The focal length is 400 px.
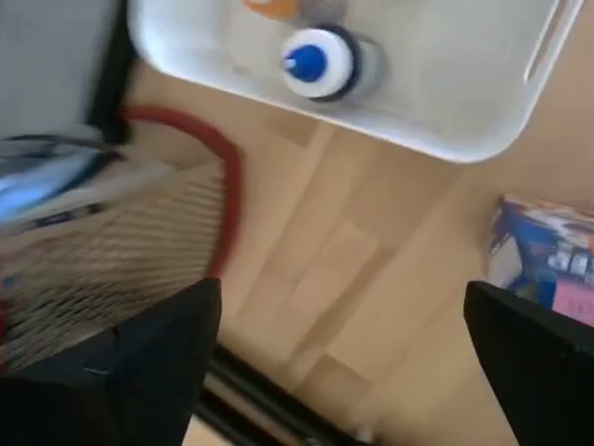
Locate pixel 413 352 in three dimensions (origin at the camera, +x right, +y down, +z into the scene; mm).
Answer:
(88, 97, 298)

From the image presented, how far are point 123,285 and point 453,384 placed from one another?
0.795 feet

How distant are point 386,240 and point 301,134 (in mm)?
95

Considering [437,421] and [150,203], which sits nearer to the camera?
[150,203]

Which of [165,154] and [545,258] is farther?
[165,154]

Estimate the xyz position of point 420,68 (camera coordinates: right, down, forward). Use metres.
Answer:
(0.075, -0.093, 0.242)

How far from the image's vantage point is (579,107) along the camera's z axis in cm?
22.1

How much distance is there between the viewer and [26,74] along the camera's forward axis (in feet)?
1.101

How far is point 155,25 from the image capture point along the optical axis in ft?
0.699

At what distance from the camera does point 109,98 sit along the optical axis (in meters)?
0.303

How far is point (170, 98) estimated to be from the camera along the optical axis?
30.2 cm

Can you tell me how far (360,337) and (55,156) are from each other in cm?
23.6

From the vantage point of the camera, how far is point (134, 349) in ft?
0.220

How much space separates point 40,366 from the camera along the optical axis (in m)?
0.063

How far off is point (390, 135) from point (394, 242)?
11.3 cm

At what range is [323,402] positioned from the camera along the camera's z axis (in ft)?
1.109

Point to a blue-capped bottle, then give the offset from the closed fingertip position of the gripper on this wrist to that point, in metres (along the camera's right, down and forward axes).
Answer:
(311, 62), offset (-0.006, -0.085, 0.052)

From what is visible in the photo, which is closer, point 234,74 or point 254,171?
point 234,74
